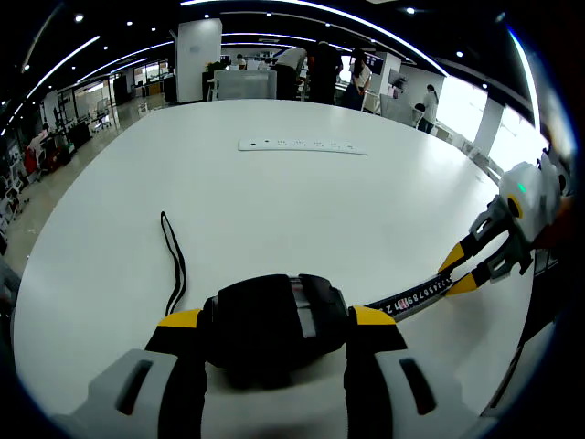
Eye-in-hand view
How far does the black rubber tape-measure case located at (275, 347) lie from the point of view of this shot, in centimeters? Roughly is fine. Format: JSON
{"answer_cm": 7}
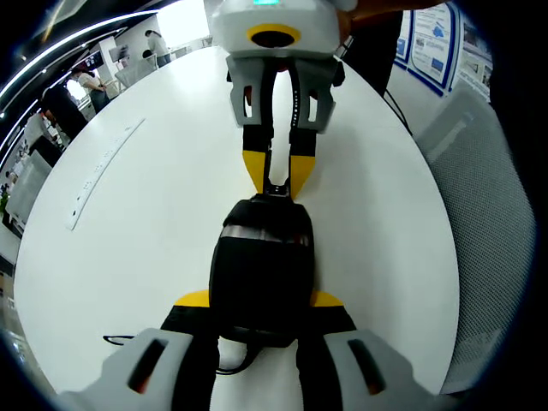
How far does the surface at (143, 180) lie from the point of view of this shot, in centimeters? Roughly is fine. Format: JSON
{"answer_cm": 21}
